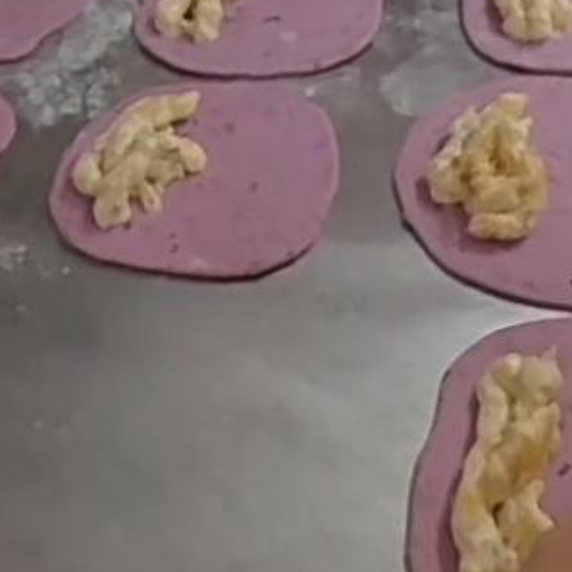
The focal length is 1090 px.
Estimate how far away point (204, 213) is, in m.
0.51
